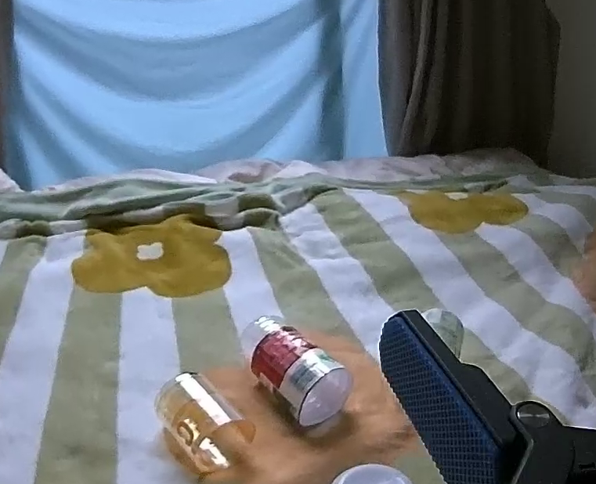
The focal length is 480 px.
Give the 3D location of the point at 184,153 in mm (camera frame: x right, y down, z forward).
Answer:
(-306, -241, 1268)

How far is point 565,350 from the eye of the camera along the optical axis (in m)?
0.509

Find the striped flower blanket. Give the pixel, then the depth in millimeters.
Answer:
(55, 477), 338 millimeters

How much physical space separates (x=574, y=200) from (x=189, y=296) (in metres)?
0.695

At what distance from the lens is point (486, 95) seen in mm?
1325

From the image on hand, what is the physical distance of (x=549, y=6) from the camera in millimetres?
1207

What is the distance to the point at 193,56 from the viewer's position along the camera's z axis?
1.187m

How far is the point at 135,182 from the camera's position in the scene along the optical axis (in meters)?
0.860

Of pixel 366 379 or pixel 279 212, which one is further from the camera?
pixel 279 212

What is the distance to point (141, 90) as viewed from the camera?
3.841ft

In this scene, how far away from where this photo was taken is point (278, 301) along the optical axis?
2.085ft

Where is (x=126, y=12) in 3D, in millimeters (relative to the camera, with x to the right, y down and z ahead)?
(-426, -594, 1086)

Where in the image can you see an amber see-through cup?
[200,422]

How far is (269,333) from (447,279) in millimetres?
312

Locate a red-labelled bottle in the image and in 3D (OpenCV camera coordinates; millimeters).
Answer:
(298, 371), at (4, 119, 434)

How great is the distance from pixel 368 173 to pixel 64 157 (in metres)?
0.791

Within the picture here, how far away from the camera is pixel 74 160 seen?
1179 millimetres

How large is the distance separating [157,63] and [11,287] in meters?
0.796

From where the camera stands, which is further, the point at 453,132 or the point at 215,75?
the point at 453,132

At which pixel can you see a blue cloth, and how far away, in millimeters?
(196,70), 1203 millimeters

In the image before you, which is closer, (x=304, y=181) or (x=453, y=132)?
(x=304, y=181)
